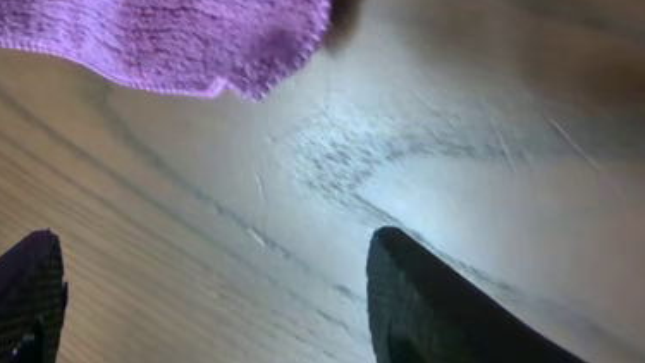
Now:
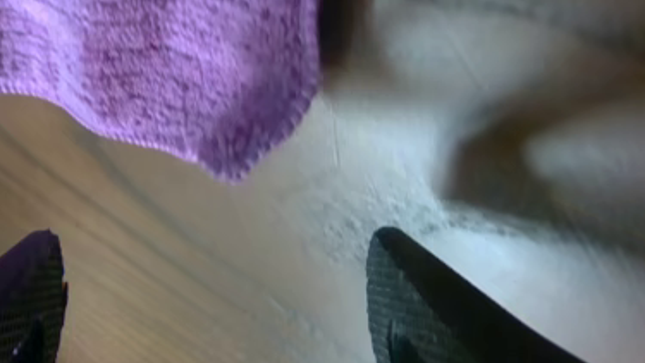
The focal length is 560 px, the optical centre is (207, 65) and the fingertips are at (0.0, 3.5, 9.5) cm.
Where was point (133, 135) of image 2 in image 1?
[152, 84]
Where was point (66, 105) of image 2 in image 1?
[87, 62]
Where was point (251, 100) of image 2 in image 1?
[267, 47]
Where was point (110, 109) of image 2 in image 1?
[137, 59]
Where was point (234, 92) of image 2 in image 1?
[251, 44]
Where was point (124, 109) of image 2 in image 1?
[149, 60]
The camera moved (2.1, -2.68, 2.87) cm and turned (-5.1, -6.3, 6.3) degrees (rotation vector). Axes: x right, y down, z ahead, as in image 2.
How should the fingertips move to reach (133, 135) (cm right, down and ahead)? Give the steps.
Match in image 1: (152, 84)
Lens distortion: small
Corrected for the turn = (152, 84) rotated by (5.1, 6.3, -6.3) degrees = (213, 37)
Parallax in y = 37 − 135 = -98 px
Pixels from centre = 37 − 65 = -28 px
Depth = (focal length × move down − pixels from centre × move ahead) ÷ parallax = (560 × (-2.68) − (-28) × 2.87) ÷ (-98) = (-1500.8 − (-80.36)) ÷ (-98) = -1420.44 ÷ (-98) = 14.5 cm
Right of the camera = (x − centre x) × depth ÷ focal length = (133 − 207) × 14.5 ÷ 560 = -1.9 cm
Down from the camera = (y − centre y) × depth ÷ focal length = (135 − 65) × 14.5 ÷ 560 = 1.8 cm
Offset = (right, down, depth) − fingertips = (-1.9, 1.8, 14.5) − (0.0, 3.5, 9.5) = (-1.9, -1.7, 5.0) cm
Would closing now pinch that exact spot? no
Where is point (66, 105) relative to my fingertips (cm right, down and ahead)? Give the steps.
Match in image 1: (87, 62)
Lens distortion: small
Corrected for the turn = (87, 62) rotated by (5.1, 6.3, -6.3) degrees = (147, 22)
Parallax in y = 22 − 105 = -83 px
Pixels from centre = 22 − 65 = -43 px
Depth = (focal length × move down − pixels from centre × move ahead) ÷ parallax = (560 × (-2.68) − (-43) × 2.87) ÷ (-83) = (-1500.8 − (-123.41)) ÷ (-83) = -1377.39 ÷ (-83) = 16.6 cm
Right of the camera = (x − centre x) × depth ÷ focal length = (66 − 207) × 16.6 ÷ 560 = -4.2 cm
Down from the camera = (y − centre y) × depth ÷ focal length = (105 − 65) × 16.6 ÷ 560 = 1.2 cm
Offset = (right, down, depth) − fingertips = (-4.2, 1.2, 16.6) − (0.0, 3.5, 9.5) = (-4.2, -2.3, 7.1) cm
Would closing now pinch that exact spot? no
